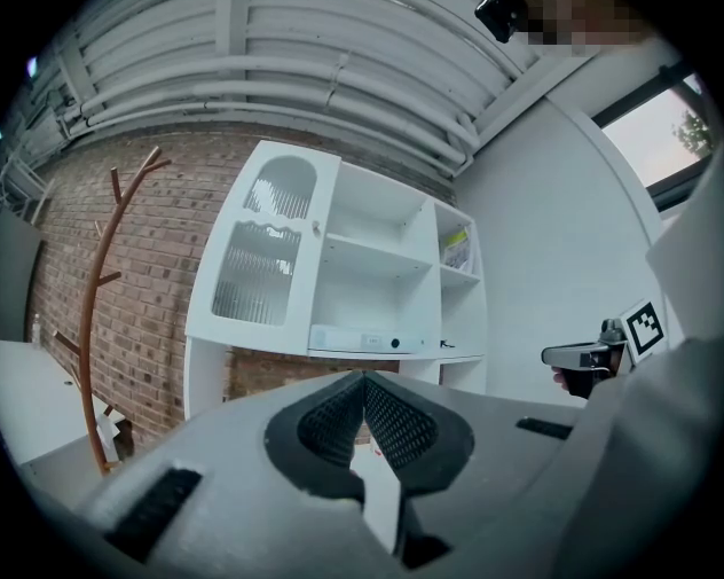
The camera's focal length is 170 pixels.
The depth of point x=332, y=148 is 95cm.
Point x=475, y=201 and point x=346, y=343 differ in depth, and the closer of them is point x=346, y=343.
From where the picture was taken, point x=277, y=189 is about 44cm away.
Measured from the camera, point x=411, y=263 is 59cm away.
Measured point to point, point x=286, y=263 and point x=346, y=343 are 25cm apart.
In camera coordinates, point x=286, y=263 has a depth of 41cm.
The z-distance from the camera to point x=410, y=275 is 71cm.
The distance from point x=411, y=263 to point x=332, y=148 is 99cm.
